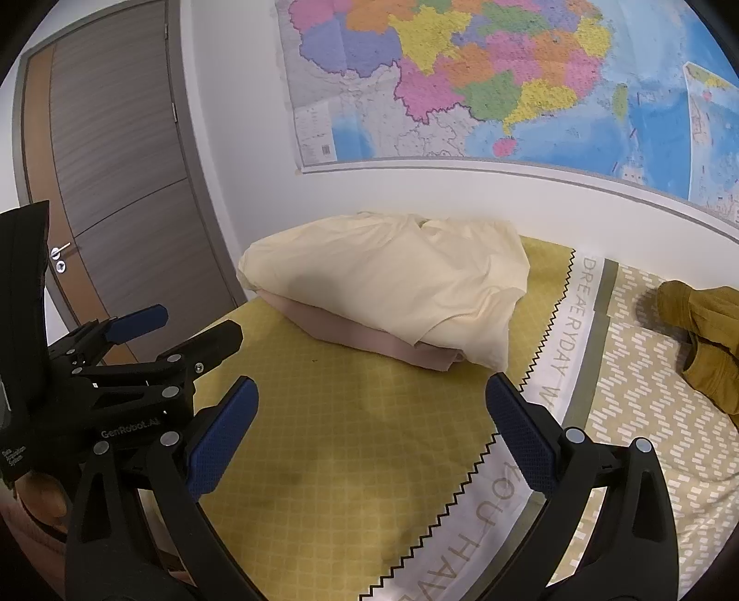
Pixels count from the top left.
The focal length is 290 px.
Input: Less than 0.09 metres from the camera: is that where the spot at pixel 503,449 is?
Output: No.
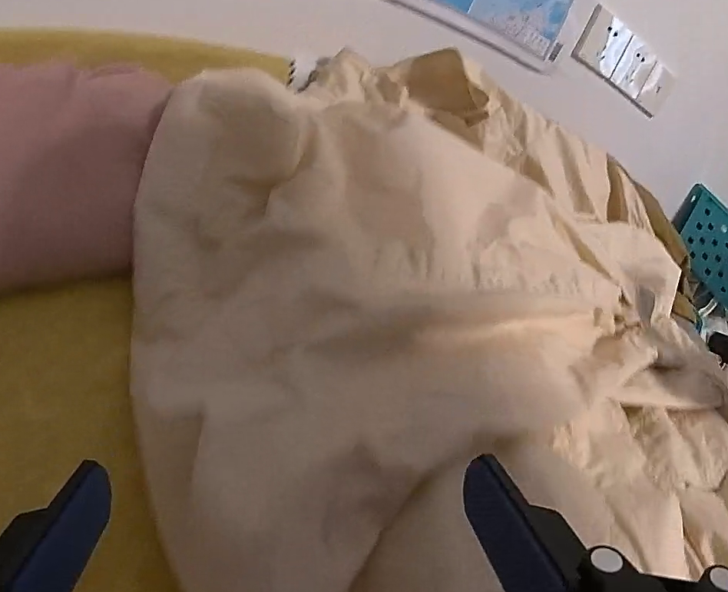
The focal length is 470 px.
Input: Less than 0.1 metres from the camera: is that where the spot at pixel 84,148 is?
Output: No.
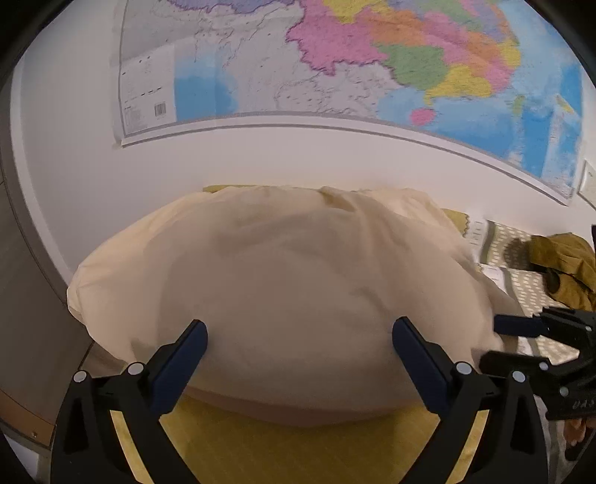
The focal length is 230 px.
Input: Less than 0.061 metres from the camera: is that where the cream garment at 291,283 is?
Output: No.
